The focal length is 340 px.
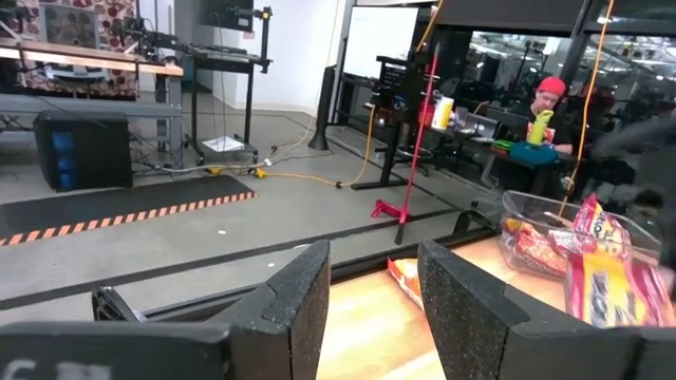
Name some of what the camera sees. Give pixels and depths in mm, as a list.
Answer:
- table [477, 277]: 77 mm

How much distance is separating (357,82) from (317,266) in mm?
3717

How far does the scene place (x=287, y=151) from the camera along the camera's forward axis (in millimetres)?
3575

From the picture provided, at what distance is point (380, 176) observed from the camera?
3.136m

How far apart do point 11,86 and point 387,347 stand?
2.870 meters

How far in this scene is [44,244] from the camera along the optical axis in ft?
5.469

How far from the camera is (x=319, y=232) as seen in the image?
7.225 feet

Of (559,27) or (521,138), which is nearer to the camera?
(521,138)

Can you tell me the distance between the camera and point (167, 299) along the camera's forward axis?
58.58 inches

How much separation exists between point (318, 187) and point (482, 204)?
146.7cm

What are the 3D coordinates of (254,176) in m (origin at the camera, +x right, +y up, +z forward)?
(-0.727, 0.138, 2.852)

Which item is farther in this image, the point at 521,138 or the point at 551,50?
the point at 551,50

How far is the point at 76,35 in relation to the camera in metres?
2.294

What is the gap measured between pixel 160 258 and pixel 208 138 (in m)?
1.730

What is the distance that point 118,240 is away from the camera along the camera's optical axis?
1.798 m

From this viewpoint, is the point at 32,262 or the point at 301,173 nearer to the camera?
the point at 32,262

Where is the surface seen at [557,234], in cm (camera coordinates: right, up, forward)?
(35.9, -6.9, 56.3)

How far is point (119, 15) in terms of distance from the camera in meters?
2.604
